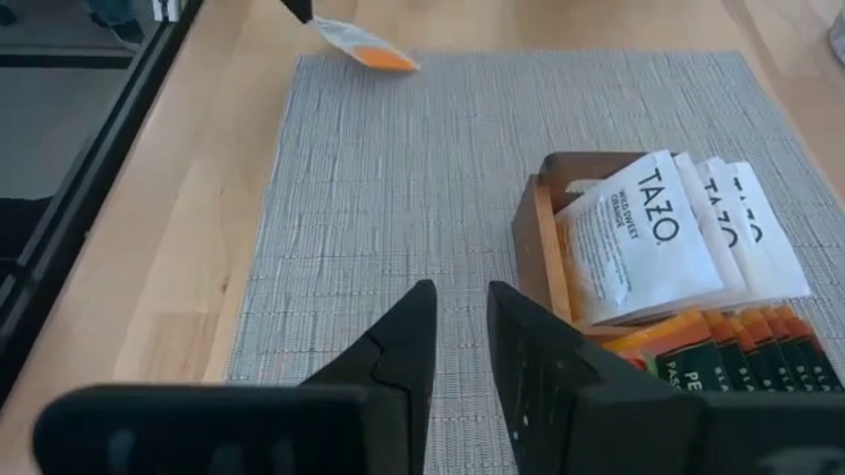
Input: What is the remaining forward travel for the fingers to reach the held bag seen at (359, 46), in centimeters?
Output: 25.1
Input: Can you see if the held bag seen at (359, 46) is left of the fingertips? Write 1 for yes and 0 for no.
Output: 1
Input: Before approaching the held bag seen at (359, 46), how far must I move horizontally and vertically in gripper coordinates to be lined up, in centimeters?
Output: 5.8 to the left, 7.7 up
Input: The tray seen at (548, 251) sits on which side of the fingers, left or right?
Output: right
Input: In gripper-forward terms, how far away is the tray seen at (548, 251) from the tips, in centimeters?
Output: 8.3
